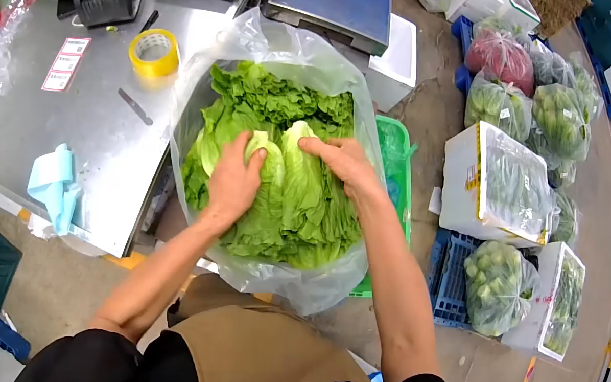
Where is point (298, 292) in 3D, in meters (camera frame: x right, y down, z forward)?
(-0.007, 0.167, 0.505)

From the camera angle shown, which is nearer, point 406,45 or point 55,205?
point 55,205

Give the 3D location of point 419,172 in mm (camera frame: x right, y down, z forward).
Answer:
(643, -98, 1675)

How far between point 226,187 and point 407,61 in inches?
54.13

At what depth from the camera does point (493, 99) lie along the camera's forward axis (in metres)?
1.42

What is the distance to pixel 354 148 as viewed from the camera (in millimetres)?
446

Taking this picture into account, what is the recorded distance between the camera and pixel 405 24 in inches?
58.53

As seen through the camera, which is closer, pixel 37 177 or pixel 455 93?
pixel 37 177

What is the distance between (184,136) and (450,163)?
1.32 meters

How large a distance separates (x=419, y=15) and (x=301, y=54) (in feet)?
7.23

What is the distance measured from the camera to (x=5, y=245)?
93.3 cm

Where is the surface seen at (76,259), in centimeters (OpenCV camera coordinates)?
(-105.7, 33.5, 116.4)

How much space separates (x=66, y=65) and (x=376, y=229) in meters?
0.72

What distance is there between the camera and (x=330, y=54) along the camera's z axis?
0.51 meters

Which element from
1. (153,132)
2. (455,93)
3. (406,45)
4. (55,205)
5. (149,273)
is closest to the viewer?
(149,273)

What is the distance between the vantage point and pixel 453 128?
178.3cm

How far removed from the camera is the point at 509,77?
4.918 feet

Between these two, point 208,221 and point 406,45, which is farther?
point 406,45

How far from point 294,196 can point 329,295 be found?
0.567 feet

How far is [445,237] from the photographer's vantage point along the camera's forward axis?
4.938 feet

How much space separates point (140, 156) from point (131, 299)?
30.4 centimetres

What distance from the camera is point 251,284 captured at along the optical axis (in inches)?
17.81

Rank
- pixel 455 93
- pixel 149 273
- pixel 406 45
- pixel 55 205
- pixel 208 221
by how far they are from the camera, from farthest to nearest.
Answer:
pixel 455 93 > pixel 406 45 > pixel 55 205 > pixel 208 221 > pixel 149 273
